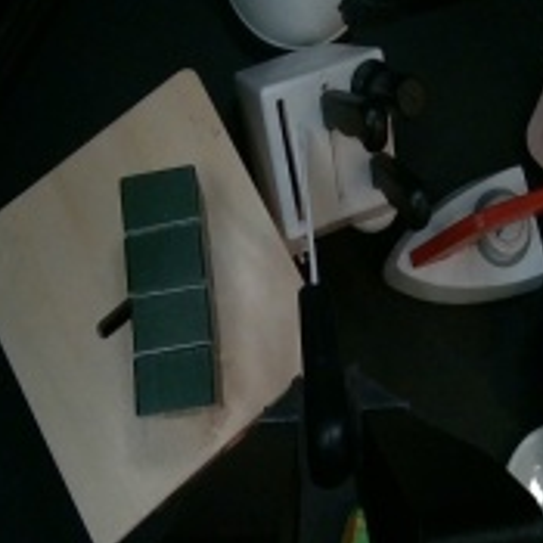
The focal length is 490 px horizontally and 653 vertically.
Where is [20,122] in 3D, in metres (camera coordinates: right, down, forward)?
(-0.192, -0.085, 0.398)

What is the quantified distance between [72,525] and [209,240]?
204mm

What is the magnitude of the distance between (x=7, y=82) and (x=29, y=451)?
211 mm

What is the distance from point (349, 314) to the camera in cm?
36.7

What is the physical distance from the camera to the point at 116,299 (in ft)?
0.87

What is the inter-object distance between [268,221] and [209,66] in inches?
6.75

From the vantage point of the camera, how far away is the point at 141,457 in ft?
0.82

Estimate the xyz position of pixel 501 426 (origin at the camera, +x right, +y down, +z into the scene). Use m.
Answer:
(0.175, 0.088, 0.351)

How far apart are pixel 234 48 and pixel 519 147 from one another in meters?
0.24

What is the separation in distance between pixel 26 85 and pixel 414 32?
1.011 ft

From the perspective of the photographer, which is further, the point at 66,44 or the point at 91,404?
the point at 66,44

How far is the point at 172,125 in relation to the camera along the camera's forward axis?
280 millimetres

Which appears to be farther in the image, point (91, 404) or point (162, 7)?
point (162, 7)

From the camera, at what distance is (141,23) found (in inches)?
16.05

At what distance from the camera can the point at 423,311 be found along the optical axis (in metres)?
0.36

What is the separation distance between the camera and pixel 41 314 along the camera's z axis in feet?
0.86

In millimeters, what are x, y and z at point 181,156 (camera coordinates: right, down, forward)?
(-49, -47, 277)

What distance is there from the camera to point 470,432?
1.151ft

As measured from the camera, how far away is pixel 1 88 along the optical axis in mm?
397

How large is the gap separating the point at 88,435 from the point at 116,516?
1.34 inches
